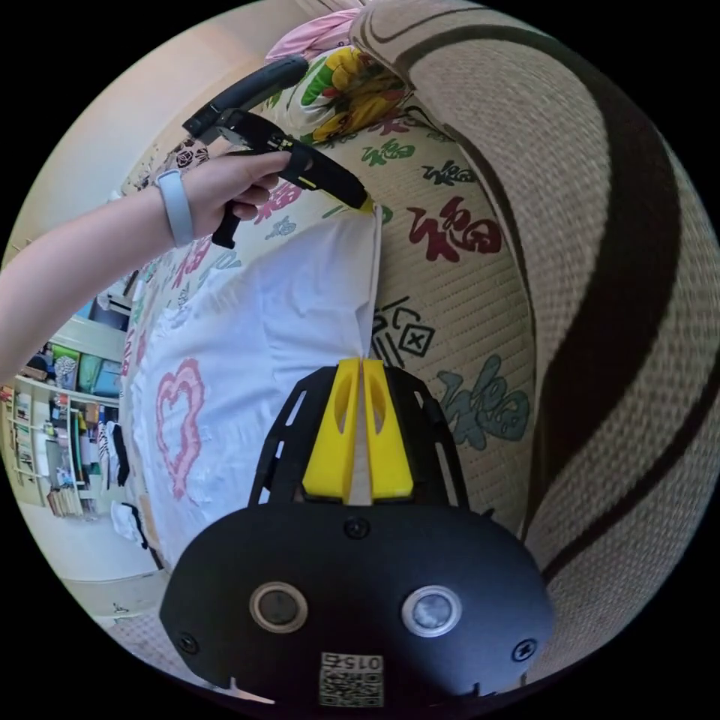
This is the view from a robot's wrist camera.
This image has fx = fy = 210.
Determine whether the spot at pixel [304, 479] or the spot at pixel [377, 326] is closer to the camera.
spot at pixel [304, 479]

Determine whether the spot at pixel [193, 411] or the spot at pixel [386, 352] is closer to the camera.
spot at pixel [386, 352]

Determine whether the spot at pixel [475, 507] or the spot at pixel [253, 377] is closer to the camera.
spot at pixel [475, 507]

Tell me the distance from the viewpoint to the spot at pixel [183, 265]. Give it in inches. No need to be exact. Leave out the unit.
15

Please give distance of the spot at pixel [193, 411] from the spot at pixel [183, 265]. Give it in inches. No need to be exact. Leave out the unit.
16

